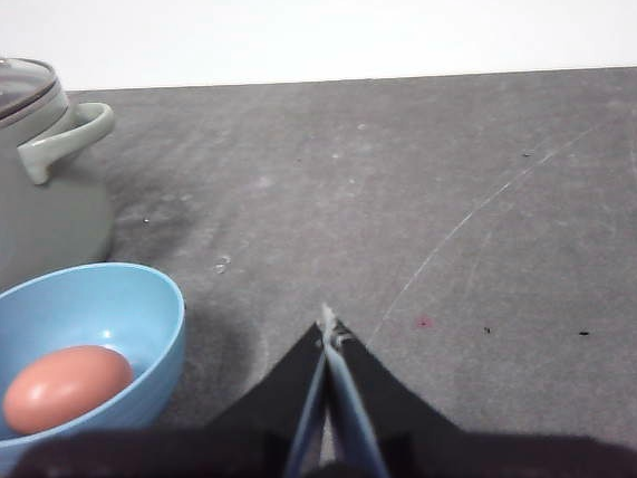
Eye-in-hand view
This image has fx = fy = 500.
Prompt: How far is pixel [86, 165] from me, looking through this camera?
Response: Pixel [86, 165] sits about 340 mm away.

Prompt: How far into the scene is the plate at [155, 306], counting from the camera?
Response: It's about 289 mm away.

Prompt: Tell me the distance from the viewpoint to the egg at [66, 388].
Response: Somewhere near 243 mm.

